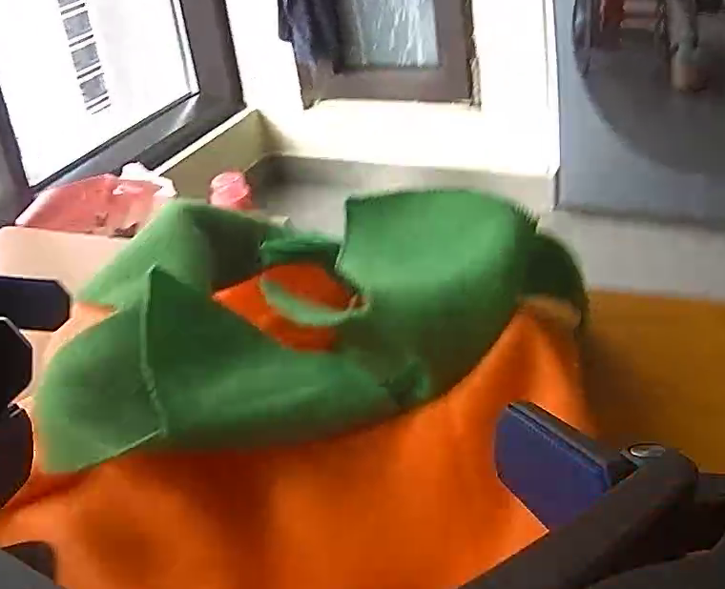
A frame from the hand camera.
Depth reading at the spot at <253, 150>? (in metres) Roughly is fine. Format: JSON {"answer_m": 1.8}
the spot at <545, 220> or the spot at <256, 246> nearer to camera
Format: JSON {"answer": "spot at <256, 246>"}
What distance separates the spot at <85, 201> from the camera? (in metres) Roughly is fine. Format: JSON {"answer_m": 1.0}
